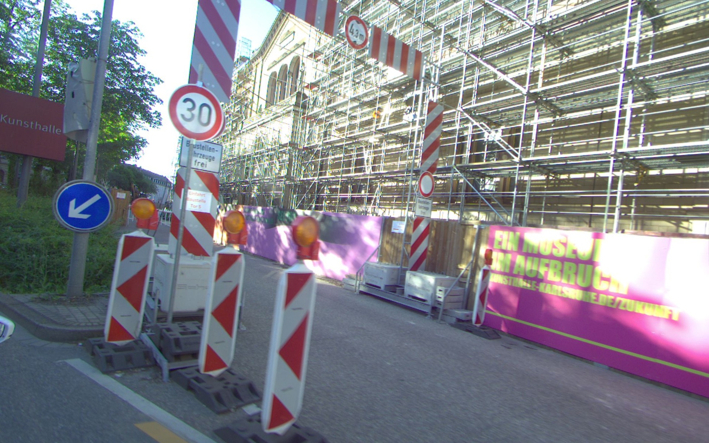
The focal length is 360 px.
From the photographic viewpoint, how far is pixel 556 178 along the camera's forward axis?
12.7 m

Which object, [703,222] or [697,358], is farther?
[703,222]

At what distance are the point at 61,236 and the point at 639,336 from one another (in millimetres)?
10731

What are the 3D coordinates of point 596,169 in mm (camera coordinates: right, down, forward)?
(7414, -1835, 11240)

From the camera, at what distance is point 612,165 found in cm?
902

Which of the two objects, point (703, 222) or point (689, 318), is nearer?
point (689, 318)

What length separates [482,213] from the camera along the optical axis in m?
15.0

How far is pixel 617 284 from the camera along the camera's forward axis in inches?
221

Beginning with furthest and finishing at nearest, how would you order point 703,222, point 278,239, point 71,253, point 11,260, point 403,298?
point 278,239 → point 703,222 → point 403,298 → point 71,253 → point 11,260

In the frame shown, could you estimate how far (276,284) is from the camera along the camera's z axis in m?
8.92

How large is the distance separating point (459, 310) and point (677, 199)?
7670 millimetres

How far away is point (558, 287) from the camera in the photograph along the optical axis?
6278mm

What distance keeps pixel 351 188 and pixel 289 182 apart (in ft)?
12.8

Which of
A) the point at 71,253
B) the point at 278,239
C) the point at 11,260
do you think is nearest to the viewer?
the point at 11,260

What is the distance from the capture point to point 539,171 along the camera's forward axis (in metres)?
11.9

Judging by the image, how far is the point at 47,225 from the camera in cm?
752

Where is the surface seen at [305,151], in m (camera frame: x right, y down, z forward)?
(-3.26, -4.96, 23.44)

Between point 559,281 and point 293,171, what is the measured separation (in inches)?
786

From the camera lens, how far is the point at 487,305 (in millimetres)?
7267

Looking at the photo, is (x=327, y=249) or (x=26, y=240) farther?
(x=327, y=249)

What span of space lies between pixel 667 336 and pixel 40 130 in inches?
532

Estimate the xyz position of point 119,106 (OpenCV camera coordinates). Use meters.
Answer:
(-11.79, -6.02, 18.18)

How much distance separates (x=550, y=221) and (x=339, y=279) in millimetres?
7734
